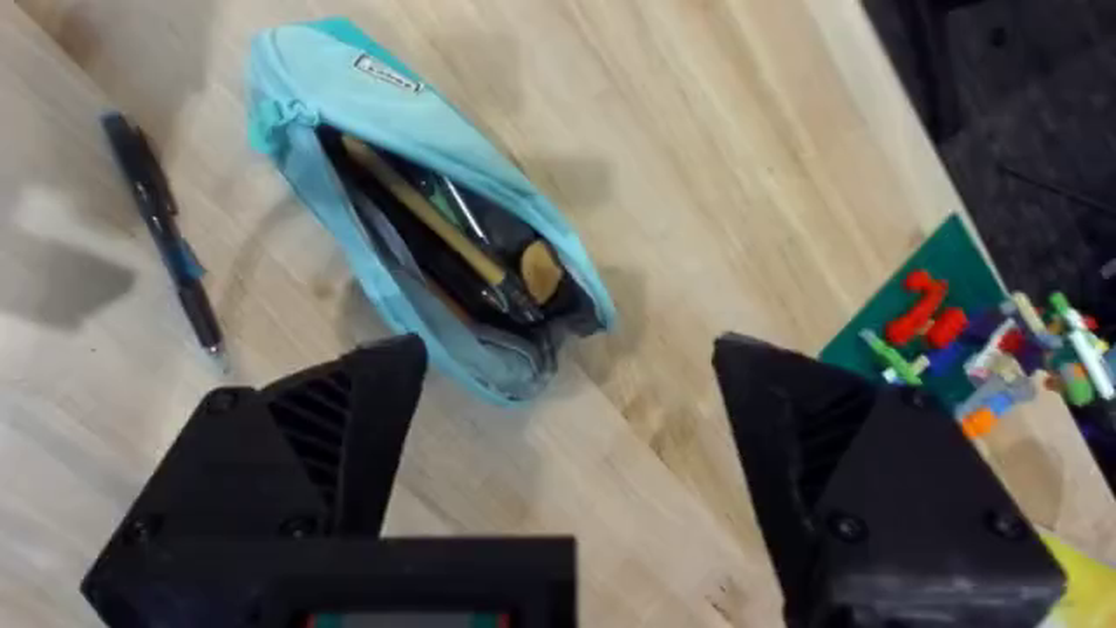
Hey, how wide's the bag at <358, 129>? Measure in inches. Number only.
3.7
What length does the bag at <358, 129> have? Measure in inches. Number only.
8.7
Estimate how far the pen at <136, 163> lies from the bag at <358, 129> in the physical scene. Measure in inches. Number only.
5.7
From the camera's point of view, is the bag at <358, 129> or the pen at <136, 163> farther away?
pen
